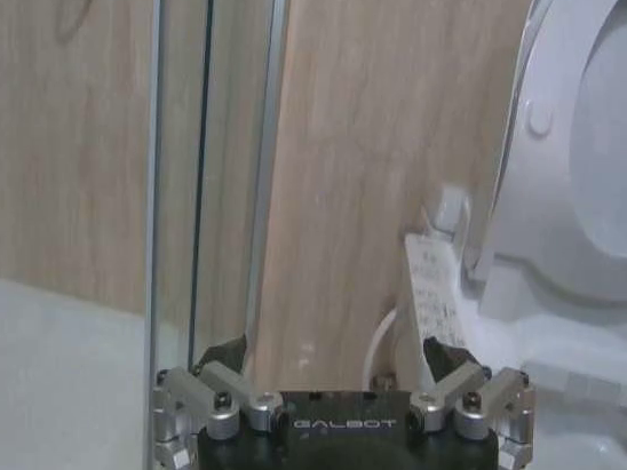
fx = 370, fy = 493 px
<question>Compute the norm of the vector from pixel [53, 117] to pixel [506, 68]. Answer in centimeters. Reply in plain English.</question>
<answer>The segment joining pixel [53, 117] and pixel [506, 68] has a length of 109.6 centimeters.</answer>
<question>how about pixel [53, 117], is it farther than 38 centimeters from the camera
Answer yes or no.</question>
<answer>yes</answer>
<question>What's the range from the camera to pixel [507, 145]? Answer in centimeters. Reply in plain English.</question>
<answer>The distance between the lens and pixel [507, 145] is 53.2 centimeters.</answer>
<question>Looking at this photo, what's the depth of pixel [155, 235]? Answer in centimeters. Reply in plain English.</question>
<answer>Pixel [155, 235] is at a depth of 50.5 centimeters.</answer>
